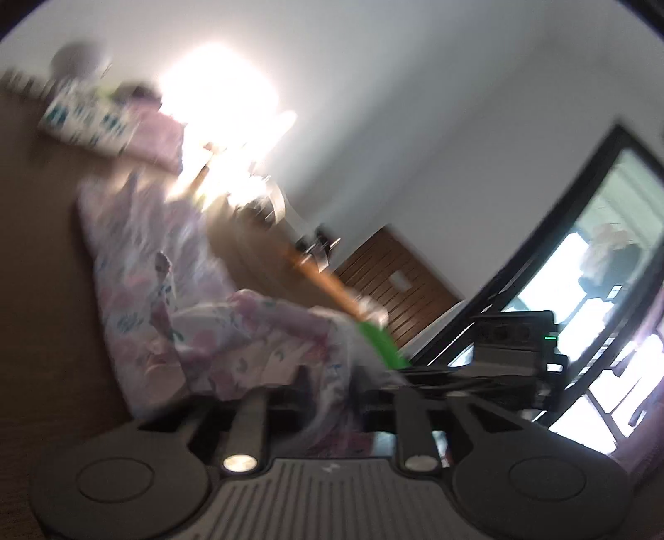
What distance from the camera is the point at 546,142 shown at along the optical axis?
114.4 centimetres

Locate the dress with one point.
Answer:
(166, 291)

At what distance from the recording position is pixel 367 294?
116.0 cm

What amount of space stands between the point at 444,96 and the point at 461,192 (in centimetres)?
46.5

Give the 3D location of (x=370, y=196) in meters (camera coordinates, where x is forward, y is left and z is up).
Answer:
(1.353, -0.159, 0.472)

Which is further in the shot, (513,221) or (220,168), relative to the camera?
(513,221)

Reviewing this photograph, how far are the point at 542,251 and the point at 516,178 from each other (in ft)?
1.200

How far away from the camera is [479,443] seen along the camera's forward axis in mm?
66

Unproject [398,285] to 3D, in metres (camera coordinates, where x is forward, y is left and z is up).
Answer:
(1.128, -0.228, 0.059)

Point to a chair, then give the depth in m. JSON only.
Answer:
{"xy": [394, 274], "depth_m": 1.135}

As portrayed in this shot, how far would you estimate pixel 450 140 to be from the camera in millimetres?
1358

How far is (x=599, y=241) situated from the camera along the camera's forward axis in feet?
4.440

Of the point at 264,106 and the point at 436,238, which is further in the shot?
the point at 436,238

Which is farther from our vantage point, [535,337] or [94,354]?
[535,337]

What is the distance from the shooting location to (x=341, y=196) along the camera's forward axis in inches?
47.91

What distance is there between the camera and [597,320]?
1.363m

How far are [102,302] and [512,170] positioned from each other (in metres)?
1.595

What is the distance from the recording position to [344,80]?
765 millimetres

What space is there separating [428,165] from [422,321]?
825 millimetres
